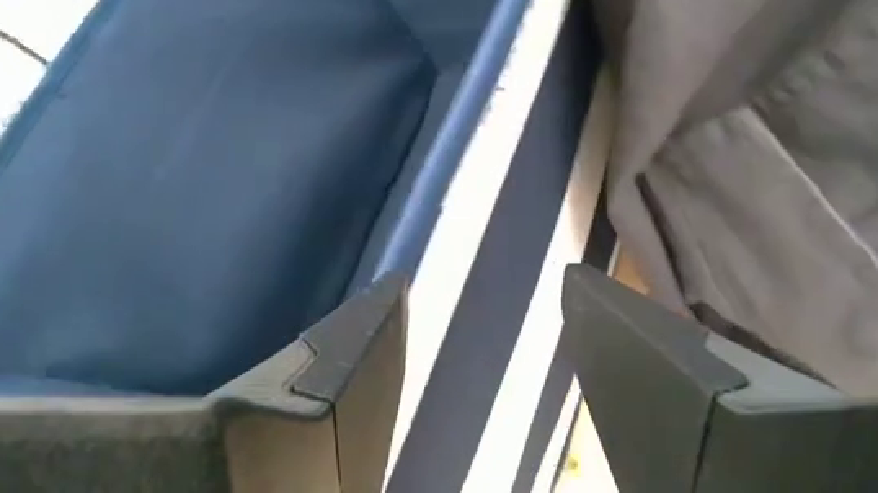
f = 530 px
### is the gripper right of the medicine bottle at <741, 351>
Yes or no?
This image doesn't seem to have a medicine bottle in it.

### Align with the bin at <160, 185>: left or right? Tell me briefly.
To center on the bin at <160, 185>, the arm must translate left.

